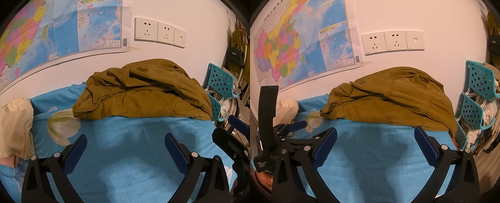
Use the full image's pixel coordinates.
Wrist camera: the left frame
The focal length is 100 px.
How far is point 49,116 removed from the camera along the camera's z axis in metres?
0.236

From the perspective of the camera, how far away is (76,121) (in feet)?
0.752

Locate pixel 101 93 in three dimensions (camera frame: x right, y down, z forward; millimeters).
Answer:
(-52, -32, 210)

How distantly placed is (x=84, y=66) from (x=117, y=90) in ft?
0.471

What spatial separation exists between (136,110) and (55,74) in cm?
28.2

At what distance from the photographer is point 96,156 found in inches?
6.35

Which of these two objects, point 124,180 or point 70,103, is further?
point 70,103

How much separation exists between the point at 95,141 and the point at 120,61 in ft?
0.760

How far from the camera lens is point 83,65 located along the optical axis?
25.5cm

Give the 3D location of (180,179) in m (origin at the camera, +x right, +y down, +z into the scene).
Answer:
(0.102, 0.131, 0.119)

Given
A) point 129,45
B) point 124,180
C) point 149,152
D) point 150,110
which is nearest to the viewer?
point 124,180

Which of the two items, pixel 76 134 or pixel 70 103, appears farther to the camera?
pixel 70 103

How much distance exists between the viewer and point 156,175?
0.133 m

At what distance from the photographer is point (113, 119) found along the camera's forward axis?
0.709 feet

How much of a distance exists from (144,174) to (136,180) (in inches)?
0.70

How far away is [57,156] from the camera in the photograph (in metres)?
0.058

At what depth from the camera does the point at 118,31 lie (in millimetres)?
203
